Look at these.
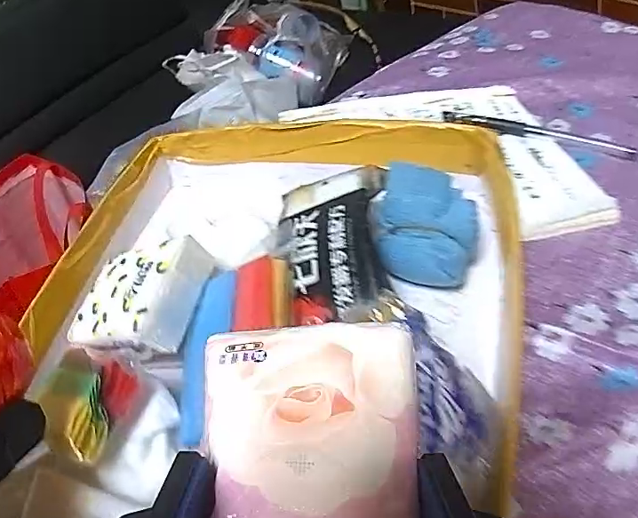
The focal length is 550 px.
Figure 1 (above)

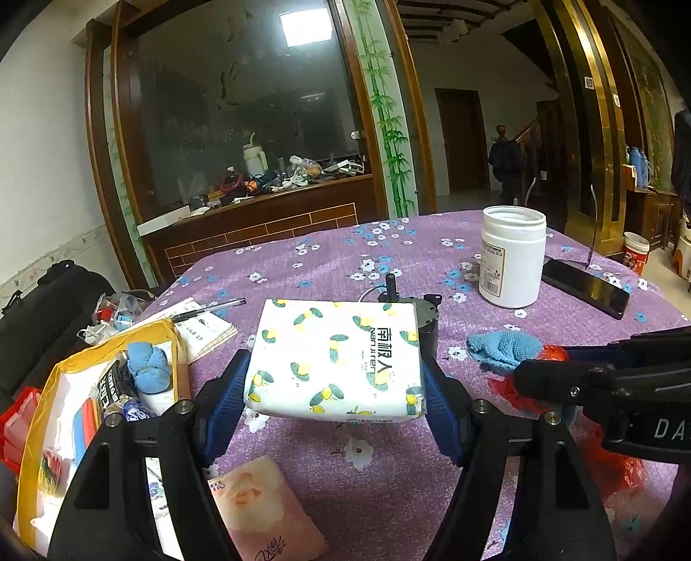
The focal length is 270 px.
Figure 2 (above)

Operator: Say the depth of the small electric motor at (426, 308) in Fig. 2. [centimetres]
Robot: 21.6cm
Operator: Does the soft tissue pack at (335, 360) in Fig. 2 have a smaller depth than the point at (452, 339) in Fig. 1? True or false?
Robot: True
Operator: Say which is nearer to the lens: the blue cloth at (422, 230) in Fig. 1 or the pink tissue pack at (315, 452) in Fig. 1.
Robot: The pink tissue pack
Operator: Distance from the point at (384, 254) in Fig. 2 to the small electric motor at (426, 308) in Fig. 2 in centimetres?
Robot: 26.7cm
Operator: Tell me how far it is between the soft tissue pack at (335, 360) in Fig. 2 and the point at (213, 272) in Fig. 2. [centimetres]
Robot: 52.0cm
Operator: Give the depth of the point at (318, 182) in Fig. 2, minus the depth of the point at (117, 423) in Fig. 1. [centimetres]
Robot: 91.3cm
